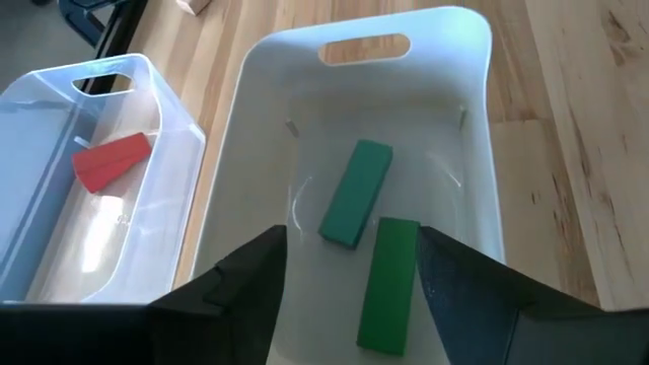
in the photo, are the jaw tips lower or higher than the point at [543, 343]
Higher
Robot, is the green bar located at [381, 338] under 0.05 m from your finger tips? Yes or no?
No
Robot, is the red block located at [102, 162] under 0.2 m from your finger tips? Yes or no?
No
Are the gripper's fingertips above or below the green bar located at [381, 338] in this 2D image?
Above
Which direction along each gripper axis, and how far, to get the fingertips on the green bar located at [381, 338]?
Right: 0.020 m, down: 0.086 m, forward: 0.045 m
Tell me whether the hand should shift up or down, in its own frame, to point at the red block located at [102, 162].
Down
